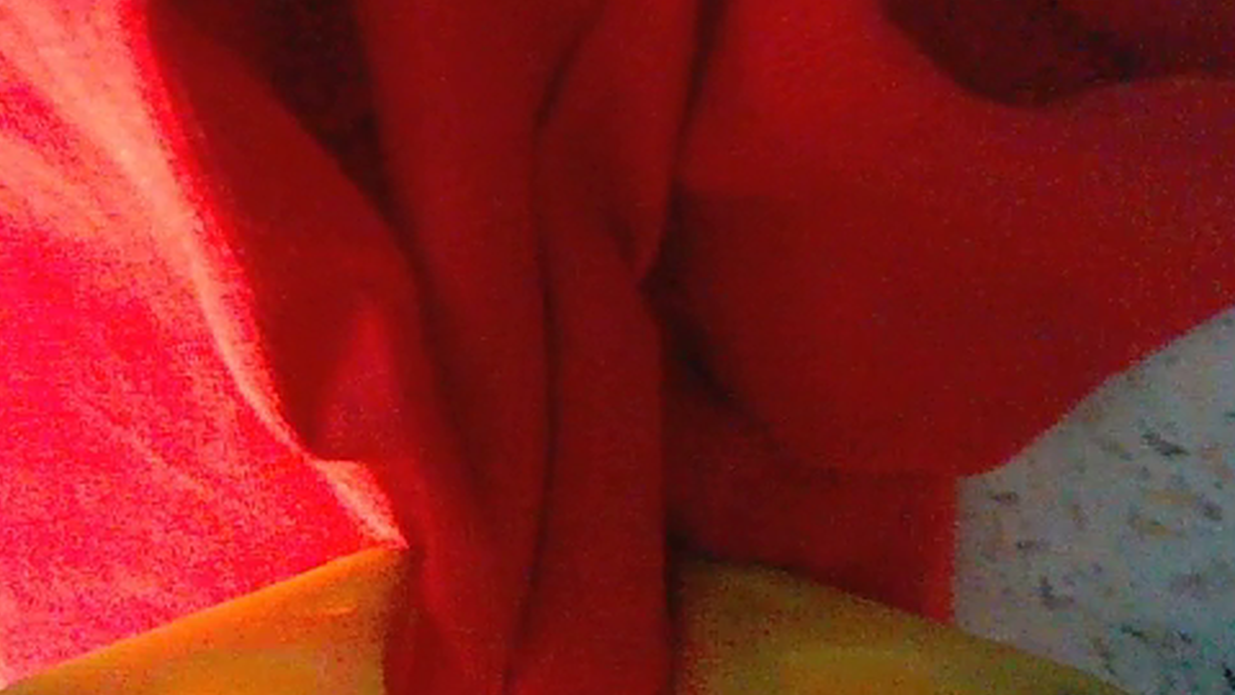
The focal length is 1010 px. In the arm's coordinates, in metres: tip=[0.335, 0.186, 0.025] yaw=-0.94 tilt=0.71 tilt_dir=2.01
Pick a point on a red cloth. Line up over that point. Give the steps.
Red cloth: at (518, 106)
Where the gripper would land: (637, 521)
Offset right in the picture ≈ 0.009 m (as if seen from straight overhead; perspective puts the point's pixel left of the landing spot)
Offset up in the picture ≈ 0.049 m
Picture right, in the arm's axes = (cos(yaw), sin(yaw)) = (cos(-0.94), sin(-0.94)) = (0.590, -0.808)
Picture up, in the arm's axes = (-sin(yaw), cos(yaw)) = (0.808, 0.590)
Move = offset right × picture right + offset up × picture up = 0.009 × (0.590, -0.808) + 0.049 × (0.808, 0.590) = (0.045, 0.022) m
New position = tip + move = (0.335, 0.186) + (0.045, 0.022) = (0.380, 0.208) m
Length of the move = √(0.045² + 0.022²) = 0.050 m
Lined up already (within 0.02 m)? 0.050 ≥ 0.02, so no
